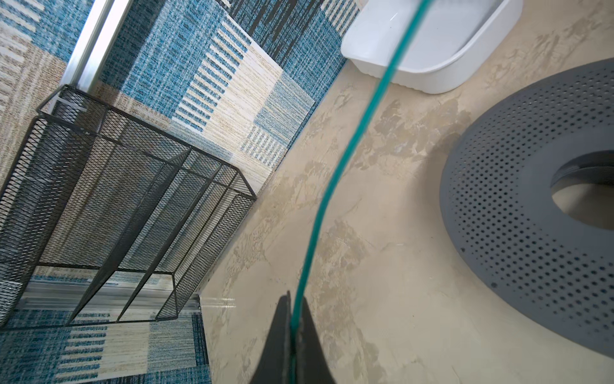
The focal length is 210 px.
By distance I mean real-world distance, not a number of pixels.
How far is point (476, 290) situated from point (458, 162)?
0.410 feet

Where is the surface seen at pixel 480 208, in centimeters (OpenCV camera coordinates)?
(16.3, 1.9, 18.8)

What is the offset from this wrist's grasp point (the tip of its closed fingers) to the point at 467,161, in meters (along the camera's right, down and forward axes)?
(0.167, -0.073, 0.113)

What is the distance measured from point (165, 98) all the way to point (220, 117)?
0.342 feet

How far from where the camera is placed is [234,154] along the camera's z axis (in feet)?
1.710

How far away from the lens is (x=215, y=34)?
40.3 cm

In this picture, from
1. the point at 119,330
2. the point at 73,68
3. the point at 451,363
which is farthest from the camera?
the point at 119,330

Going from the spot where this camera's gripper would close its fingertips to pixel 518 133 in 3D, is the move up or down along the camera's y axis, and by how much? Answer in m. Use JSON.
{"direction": "up", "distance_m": 0.093}

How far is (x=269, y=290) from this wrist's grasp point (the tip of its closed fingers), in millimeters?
365

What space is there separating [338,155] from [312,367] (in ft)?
1.254

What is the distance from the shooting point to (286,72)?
49.1 cm

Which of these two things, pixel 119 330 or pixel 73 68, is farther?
pixel 119 330

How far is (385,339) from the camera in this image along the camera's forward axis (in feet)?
0.859

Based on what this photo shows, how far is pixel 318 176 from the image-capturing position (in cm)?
43.7

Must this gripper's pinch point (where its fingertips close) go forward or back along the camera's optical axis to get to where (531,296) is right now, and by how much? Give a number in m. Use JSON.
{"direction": "forward", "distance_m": 0.058}

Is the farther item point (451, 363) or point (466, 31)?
point (466, 31)

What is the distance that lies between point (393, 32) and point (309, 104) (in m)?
0.219

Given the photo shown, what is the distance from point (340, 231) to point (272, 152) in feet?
0.939

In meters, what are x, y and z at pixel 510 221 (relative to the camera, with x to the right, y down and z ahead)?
(0.174, 0.027, 0.174)

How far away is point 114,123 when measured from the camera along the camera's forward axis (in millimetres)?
373

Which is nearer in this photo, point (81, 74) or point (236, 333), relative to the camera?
point (81, 74)

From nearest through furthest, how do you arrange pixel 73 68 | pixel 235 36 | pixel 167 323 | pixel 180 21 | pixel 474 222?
pixel 474 222
pixel 73 68
pixel 180 21
pixel 235 36
pixel 167 323

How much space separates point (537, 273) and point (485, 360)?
0.106m

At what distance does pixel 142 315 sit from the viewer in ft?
1.768

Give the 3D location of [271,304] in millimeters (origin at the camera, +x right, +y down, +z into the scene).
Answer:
(-44, 211, 408)

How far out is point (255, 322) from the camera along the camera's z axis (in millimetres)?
420

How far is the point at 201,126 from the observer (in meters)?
0.463
